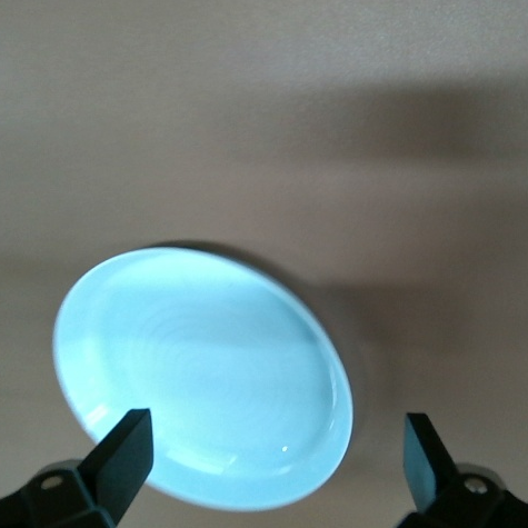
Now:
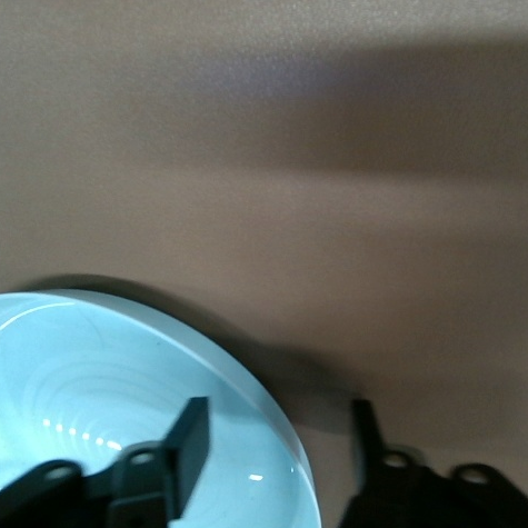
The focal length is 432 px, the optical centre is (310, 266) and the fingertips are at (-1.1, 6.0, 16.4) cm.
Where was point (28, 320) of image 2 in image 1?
[140, 274]
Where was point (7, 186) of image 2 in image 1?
[129, 179]
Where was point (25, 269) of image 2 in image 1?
[140, 237]
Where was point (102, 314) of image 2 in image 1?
[199, 266]
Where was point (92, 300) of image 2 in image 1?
[195, 251]
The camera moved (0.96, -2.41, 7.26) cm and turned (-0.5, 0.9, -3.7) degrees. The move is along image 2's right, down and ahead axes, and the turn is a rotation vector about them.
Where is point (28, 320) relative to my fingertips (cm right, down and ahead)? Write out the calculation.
Match in image 1: (140, 274)
Lens distortion: small
Without the rotation = (140, 274) rotated by (0.5, -0.9, 3.7) degrees = (132, 259)
Parallax in x = 132 - 28 = 104 px
Pixels from centre = 132 - 310 = -178 px
Depth = (focal length × move right - pixels from centre × move ahead) / parallax = (432 × 0.96 - (-178) × 7.26) / 104 = (414.72 - (-1292.28)) / 104 = 1707 / 104 = 16.4 cm
Right of the camera ≈ -10.9 cm
Down from the camera ≈ 2.1 cm
Offset = (right, down, depth) - fingertips = (-10.9, 2.1, 16.4) - (-1.1, 6.0, 16.4) = (-9.8, -3.9, 0.0) cm
Between the fingers? no
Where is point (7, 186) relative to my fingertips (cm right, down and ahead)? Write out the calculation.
Match in image 1: (129, 179)
Lens distortion: small
Without the rotation = (129, 179) rotated by (0.5, -0.9, 3.7) degrees = (127, 163)
Parallax in x = 127 - 7 = 120 px
Pixels from centre = 127 - 310 = -183 px
Depth = (focal length × move right - pixels from centre × move ahead) / parallax = (432 × 0.96 - (-183) × 7.26) / 120 = (414.72 - (-1328.58)) / 120 = 1743.3 / 120 = 14.5 cm
Right of the camera = (x - centre x) × depth / focal length = (7 - 310) × 14.5 / 432 = -10.2 cm
Down from the camera = (y - centre y) × depth / focal length = (186 - 266) × 14.5 / 432 = -2.7 cm
Offset = (right, down, depth) - fingertips = (-10.2, -2.7, 14.5) - (-1.1, 6.0, 16.4) = (-9.1, -8.7, -1.9) cm
Between the fingers? no
